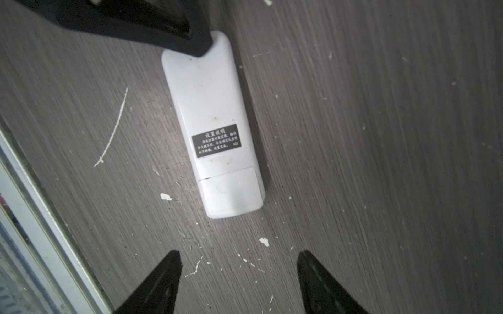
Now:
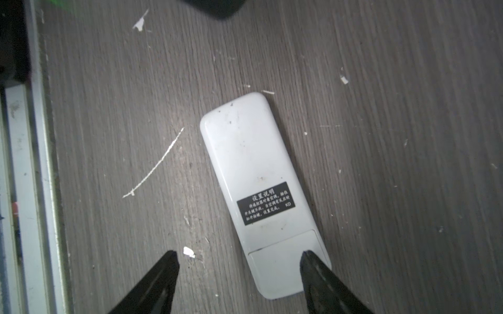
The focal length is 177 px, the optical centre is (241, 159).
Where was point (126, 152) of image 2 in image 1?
[82, 125]
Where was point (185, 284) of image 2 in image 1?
[170, 222]
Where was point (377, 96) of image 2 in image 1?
[301, 12]
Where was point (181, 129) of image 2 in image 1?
[126, 89]
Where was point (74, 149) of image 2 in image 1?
[32, 134]
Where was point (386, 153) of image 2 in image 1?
[314, 70]
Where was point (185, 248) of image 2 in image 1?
[162, 194]
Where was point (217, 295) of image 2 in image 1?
[197, 223]
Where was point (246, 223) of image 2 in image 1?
[198, 156]
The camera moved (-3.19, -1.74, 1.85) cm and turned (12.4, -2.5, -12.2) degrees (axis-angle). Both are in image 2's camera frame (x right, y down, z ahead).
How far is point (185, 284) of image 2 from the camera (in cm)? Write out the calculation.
Same point in image 1: (170, 222)
Lens distortion: small, but non-square pixels can throw off triangulation
Depth by eye ~ 14.5 cm
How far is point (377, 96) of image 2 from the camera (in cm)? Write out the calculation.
Same point in image 1: (301, 12)
Lens distortion: small, but non-square pixels can throw off triangulation
Depth by eye ~ 13.1 cm
